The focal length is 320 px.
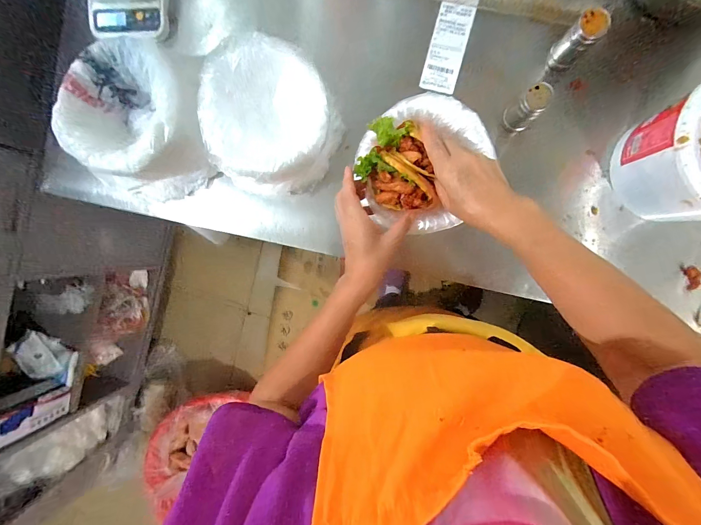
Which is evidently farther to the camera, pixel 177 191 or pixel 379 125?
pixel 177 191

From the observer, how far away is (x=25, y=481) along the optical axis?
1.03m

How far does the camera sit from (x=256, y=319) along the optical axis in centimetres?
144.0

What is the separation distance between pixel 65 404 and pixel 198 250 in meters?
0.67

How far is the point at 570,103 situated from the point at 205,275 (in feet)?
4.39

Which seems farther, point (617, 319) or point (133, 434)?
point (133, 434)

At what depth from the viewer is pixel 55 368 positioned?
1.06 metres

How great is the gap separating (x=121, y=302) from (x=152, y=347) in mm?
260

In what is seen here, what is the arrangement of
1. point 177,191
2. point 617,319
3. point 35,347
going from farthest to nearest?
point 35,347 → point 177,191 → point 617,319

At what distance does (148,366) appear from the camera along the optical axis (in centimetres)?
136.5

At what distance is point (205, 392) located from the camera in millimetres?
1500

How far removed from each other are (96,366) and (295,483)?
4.598 ft

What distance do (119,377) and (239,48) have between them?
1.39 m

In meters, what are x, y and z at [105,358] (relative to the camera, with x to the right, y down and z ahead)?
(-0.958, 0.374, 1.236)

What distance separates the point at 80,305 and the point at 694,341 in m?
1.48

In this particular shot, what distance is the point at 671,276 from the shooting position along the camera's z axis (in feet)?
1.64

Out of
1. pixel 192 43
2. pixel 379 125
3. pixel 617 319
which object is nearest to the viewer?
pixel 617 319

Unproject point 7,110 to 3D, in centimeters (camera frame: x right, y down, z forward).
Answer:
(-79.2, -35.1, 72.9)

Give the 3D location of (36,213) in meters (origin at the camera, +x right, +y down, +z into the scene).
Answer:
(-0.908, -0.141, 0.913)

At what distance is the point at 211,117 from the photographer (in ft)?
1.42

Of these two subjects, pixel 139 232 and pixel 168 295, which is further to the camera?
pixel 168 295

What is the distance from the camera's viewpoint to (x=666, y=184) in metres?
0.39

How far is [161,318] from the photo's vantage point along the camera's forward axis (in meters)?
1.35
